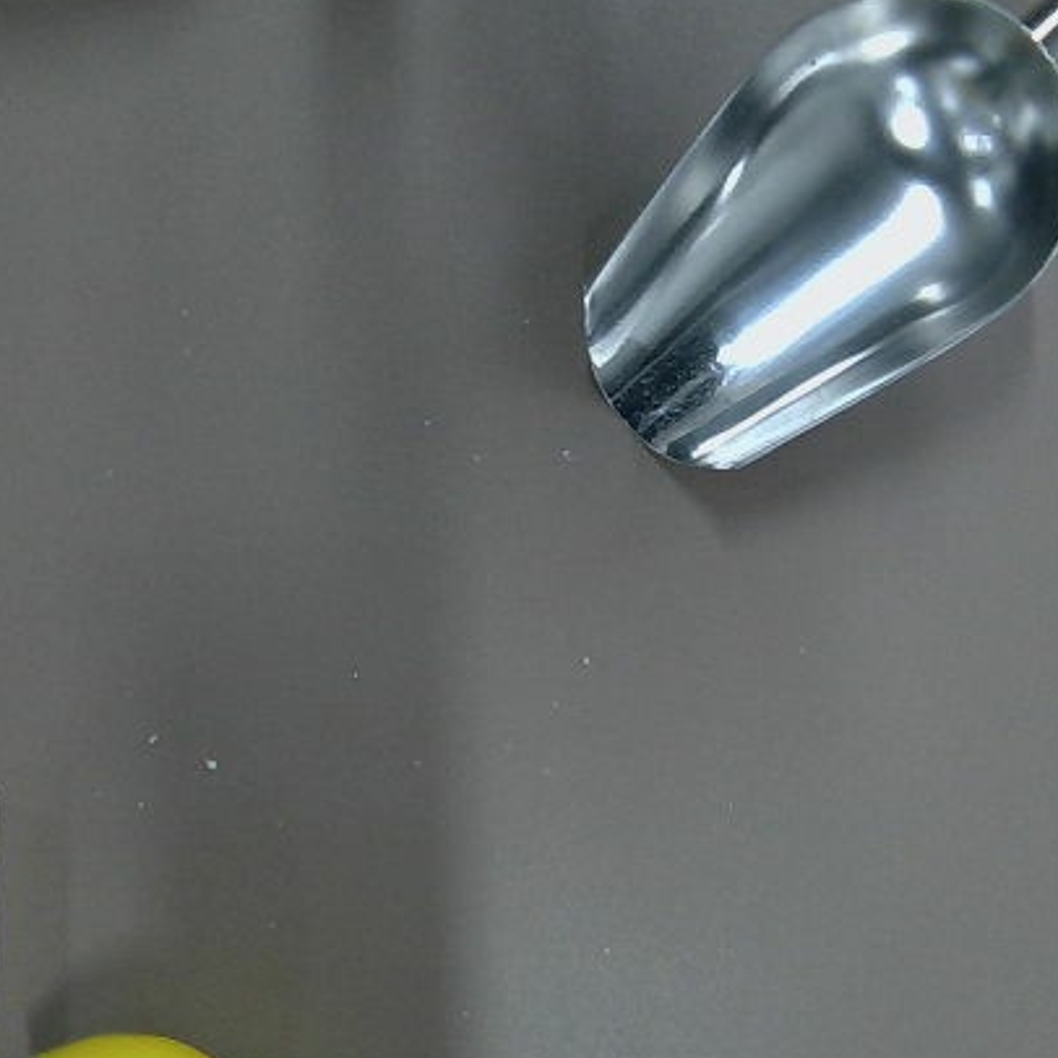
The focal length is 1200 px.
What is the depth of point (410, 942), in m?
0.365
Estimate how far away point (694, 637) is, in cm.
36.6
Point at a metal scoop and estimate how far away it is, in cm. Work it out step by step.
Position in the image: (845, 220)
Opposite edges: (768, 54), (1022, 290)
Size in pixels = √((1022 - 768)² + (290 - 54)²) = 347 px
True size ≈ 9.7 cm
Distance from the camera = focal length × true size / size in pixels = 1200 × 9.7 / 347 = 33.5 cm
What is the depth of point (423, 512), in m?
0.370
